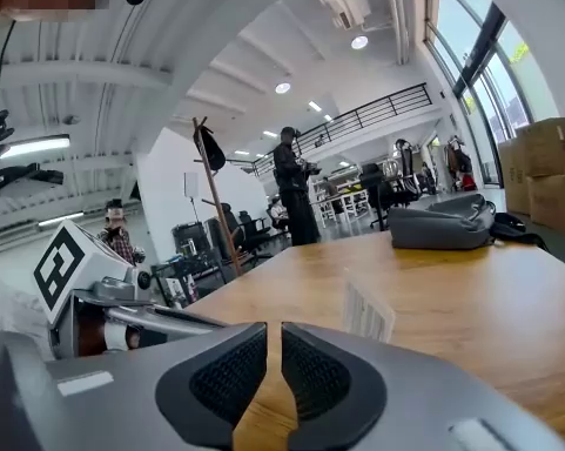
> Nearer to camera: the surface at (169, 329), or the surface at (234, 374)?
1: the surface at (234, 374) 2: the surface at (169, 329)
1
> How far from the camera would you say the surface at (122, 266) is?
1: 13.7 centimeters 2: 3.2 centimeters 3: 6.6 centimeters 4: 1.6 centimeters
1
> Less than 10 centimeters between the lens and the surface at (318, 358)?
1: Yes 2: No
1
